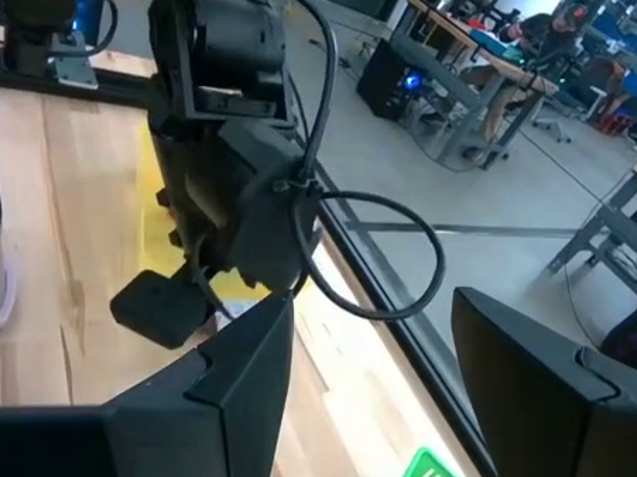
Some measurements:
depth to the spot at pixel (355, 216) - 246 centimetres
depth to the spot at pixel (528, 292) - 260 centimetres
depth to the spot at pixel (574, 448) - 6 centimetres
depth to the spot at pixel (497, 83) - 324 centimetres
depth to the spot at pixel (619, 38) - 484 centimetres
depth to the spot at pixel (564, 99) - 533 centimetres
